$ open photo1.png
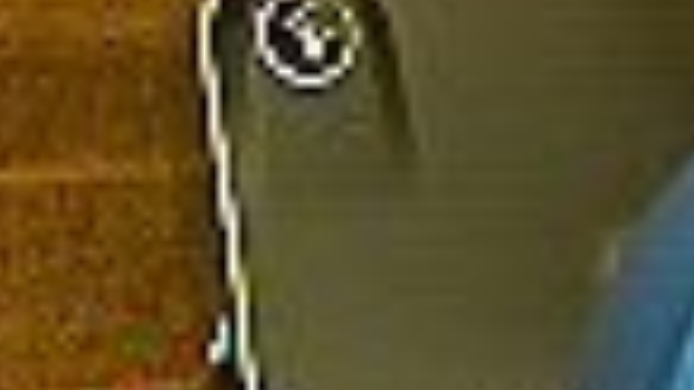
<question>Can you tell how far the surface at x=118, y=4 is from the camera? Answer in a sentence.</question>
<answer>In camera coordinates, the surface at x=118, y=4 has a depth of 29.5 inches.</answer>
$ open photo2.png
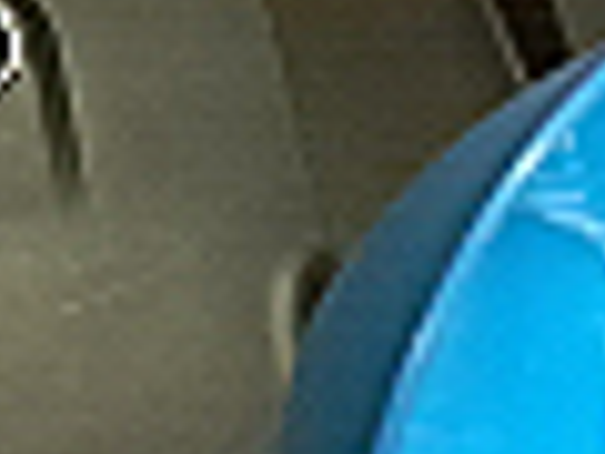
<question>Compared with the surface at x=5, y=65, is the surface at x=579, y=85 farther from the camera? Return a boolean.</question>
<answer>False</answer>
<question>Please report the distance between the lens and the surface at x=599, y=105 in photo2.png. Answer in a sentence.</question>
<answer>The camera sees the surface at x=599, y=105 in photo2.png at a depth of 6.4 inches.</answer>
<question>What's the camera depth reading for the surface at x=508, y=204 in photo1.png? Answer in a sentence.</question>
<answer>Measured from the camera, the surface at x=508, y=204 in photo1.png is 17.8 inches away.</answer>
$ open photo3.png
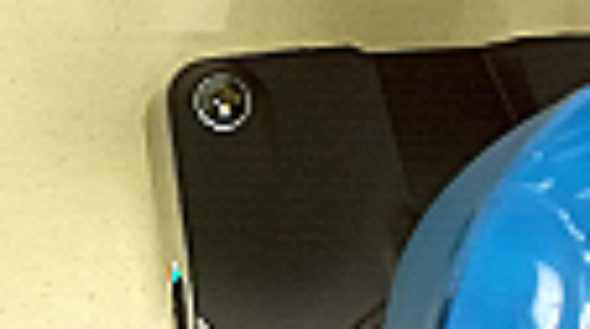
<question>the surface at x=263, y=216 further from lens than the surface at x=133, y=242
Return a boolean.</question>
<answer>False</answer>
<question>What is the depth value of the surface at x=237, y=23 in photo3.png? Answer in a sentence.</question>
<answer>The depth of the surface at x=237, y=23 in photo3.png is 31.7 inches.</answer>
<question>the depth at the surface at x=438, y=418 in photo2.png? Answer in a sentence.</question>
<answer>From where the picture was taken, the surface at x=438, y=418 in photo2.png is about 7.1 inches away.</answer>
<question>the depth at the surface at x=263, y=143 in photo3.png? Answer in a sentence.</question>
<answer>Judging by eye, the surface at x=263, y=143 in photo3.png is 18.3 inches from the camera.</answer>
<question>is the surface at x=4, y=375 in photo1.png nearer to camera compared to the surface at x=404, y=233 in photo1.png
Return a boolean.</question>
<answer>False</answer>
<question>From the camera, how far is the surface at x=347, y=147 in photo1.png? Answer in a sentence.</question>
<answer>From the lens, the surface at x=347, y=147 in photo1.png is about 17.7 inches away.</answer>
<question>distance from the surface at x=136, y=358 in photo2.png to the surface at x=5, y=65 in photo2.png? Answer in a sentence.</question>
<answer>The direct distance between the surface at x=136, y=358 in photo2.png and the surface at x=5, y=65 in photo2.png works out to 6.4 inches.</answer>
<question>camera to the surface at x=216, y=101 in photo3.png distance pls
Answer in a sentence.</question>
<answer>The depth at the surface at x=216, y=101 in photo3.png is 18.0 inches.</answer>
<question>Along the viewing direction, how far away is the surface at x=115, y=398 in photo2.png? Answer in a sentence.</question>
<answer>Along the camera's viewing axis, the surface at x=115, y=398 in photo2.png is 17.3 inches out.</answer>
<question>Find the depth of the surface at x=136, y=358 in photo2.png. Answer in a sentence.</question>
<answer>The surface at x=136, y=358 in photo2.png has a depth from the camera of 17.6 inches.</answer>
